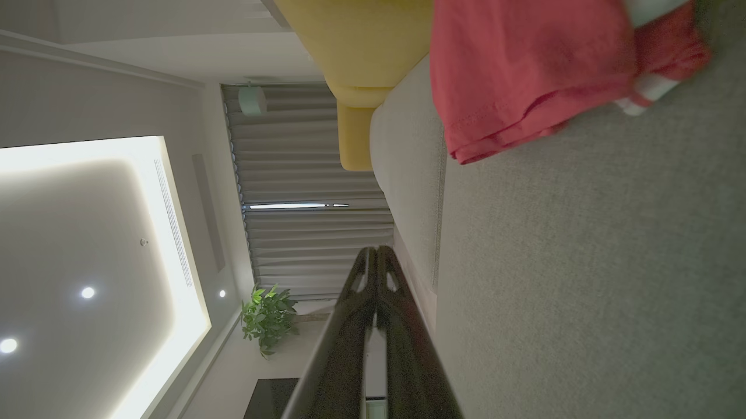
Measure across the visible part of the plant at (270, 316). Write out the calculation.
Physical size ≈ 70.6 cm
Edges: (243, 337), (292, 300)
Size in the image = √((292 − 243)² + (337 − 300)²) = 61 px
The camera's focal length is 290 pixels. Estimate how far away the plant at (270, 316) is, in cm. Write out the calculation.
Distance = focal length × physical size ÷ size in the image = 290 × 70.6 ÷ 61 = 335.6 cm
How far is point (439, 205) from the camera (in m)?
0.574
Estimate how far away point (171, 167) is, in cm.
277.3
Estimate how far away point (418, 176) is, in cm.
63.7
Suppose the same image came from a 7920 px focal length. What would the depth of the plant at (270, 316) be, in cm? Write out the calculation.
Distance = focal length × physical size ÷ size in the image = 7920 × 70.6 ÷ 61 = 9166.4 cm
